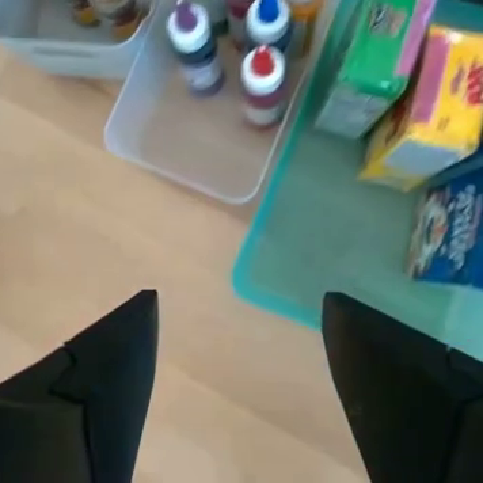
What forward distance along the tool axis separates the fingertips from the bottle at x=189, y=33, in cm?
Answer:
23.2 cm.
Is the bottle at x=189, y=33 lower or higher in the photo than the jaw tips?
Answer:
Higher.
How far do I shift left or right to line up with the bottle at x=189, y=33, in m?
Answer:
0.021 m to the left.
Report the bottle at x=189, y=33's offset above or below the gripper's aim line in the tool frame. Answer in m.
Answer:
0.080 m up.
